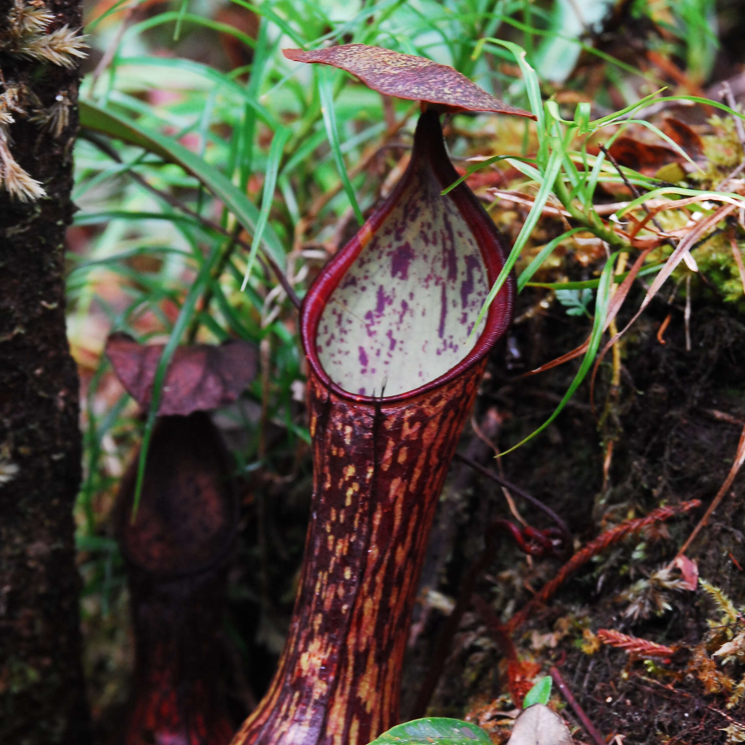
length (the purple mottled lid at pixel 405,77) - 4.3 cm
